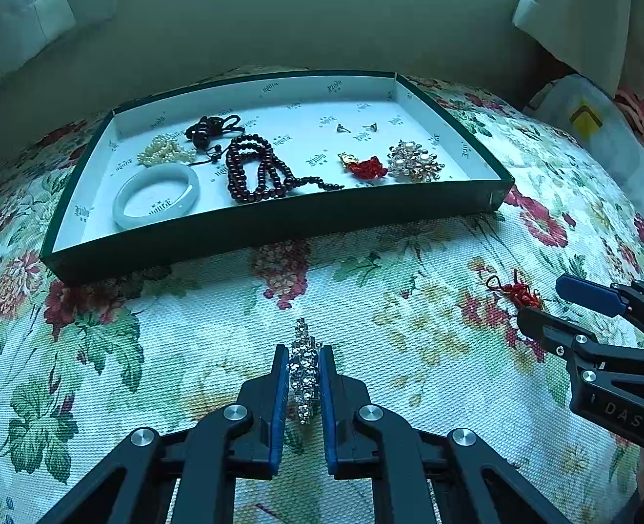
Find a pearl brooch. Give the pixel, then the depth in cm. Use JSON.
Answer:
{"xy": [413, 160], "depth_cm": 21.7}

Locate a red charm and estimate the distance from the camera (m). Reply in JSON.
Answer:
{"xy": [367, 166], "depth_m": 0.212}

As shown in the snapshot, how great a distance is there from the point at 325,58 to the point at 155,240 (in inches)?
19.73

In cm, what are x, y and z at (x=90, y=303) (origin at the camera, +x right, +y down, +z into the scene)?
(-14.3, 2.3, 14.5)

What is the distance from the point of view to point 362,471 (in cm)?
6.3

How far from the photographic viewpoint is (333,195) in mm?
158

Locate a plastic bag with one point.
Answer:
[597,117]

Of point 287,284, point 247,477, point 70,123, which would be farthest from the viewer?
point 70,123

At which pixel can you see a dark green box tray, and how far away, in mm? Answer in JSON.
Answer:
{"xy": [255, 237], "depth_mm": 170}

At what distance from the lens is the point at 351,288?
0.165 metres

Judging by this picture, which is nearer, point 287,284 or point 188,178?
point 287,284

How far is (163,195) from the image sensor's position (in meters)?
0.200

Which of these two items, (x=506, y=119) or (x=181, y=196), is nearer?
(x=181, y=196)

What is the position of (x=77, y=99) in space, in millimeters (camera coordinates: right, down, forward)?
(-422, -301, 340)

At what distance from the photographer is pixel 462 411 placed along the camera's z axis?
0.413 feet

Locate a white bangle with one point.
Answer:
(156, 195)

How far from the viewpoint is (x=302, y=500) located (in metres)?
0.099

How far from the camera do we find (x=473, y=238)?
197 millimetres

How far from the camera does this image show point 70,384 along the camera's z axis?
113mm

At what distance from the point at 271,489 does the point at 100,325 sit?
13.0 cm

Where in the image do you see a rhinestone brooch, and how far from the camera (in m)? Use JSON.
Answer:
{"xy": [304, 376], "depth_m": 0.117}

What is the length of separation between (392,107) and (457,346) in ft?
0.900

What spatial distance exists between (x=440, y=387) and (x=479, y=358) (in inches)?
1.23
